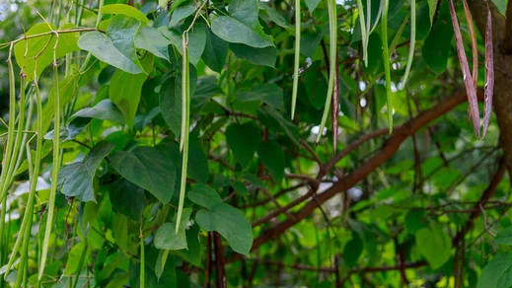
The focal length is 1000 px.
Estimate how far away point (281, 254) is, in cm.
294.4
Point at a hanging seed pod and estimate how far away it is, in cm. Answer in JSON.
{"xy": [465, 68], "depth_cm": 142.3}
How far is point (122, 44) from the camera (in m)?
1.440
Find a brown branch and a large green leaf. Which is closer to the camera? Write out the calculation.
Brown branch: pixel (369, 164), depth ≈ 229.2 cm
Large green leaf: pixel (147, 171), depth ≈ 163.0 cm
Comparison: 163.0 < 229.2
Closer to the camera: large green leaf
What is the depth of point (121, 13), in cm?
146.6
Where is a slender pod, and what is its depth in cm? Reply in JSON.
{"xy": [53, 168], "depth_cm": 134.3}
